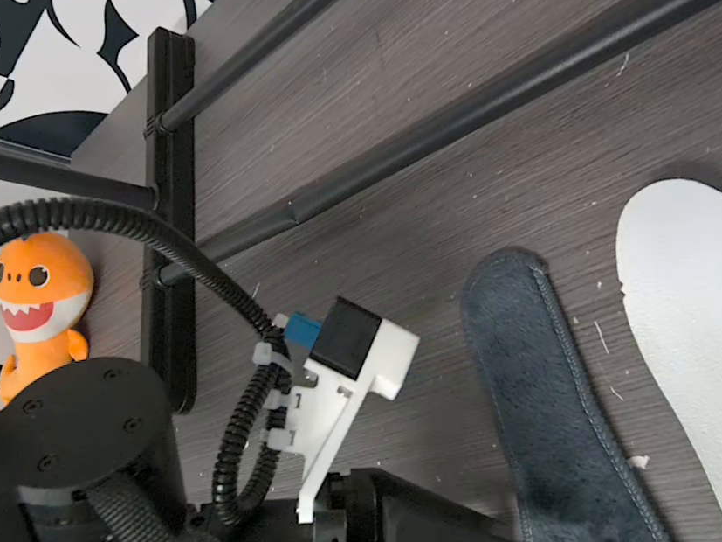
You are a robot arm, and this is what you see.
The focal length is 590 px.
The depth of the spot at (33, 338) is 735 mm.
In this image, the depth of the spot at (444, 444) is roughly 354 mm.
The camera's distance to the spot at (289, 36) is greater than its distance to the spot at (708, 533) by 245 mm.
